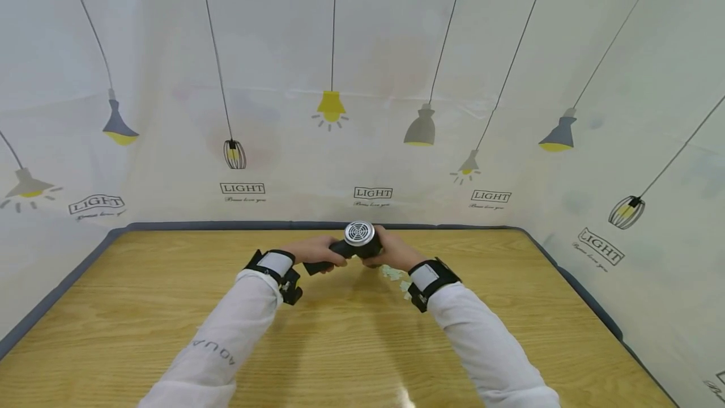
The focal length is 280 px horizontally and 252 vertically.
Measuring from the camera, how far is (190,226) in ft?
2.19

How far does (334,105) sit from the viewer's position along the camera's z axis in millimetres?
528

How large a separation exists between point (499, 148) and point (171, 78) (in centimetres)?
62.8

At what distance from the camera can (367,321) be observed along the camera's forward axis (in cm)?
51.0

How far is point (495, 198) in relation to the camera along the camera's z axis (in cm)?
69.5

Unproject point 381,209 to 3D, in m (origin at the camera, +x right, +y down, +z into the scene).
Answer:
(0.049, 0.015, 0.700)

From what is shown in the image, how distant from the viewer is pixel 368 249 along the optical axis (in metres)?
0.53

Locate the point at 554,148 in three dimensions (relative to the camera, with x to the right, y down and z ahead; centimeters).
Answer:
(41.0, -13.3, 60.5)

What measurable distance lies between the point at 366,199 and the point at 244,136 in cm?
30.0

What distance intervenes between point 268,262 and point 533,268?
581 millimetres

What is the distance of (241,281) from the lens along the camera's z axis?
14.12 inches

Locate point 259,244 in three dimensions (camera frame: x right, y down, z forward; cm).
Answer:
(-24.4, 10.5, 67.9)

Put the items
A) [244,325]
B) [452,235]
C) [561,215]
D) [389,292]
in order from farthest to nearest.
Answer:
[452,235] > [561,215] > [389,292] > [244,325]

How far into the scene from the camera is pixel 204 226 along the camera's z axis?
0.68 m

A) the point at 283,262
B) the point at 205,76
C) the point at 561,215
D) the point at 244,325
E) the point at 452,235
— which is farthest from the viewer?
the point at 452,235

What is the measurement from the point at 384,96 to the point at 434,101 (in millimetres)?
100

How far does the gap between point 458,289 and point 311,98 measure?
42.9cm

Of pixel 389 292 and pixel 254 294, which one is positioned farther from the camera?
pixel 389 292

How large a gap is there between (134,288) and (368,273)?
0.44m

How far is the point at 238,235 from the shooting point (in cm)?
68.8

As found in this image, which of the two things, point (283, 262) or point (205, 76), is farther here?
point (205, 76)

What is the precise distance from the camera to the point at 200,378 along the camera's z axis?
0.854ft

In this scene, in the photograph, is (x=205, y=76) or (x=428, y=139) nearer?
(x=205, y=76)
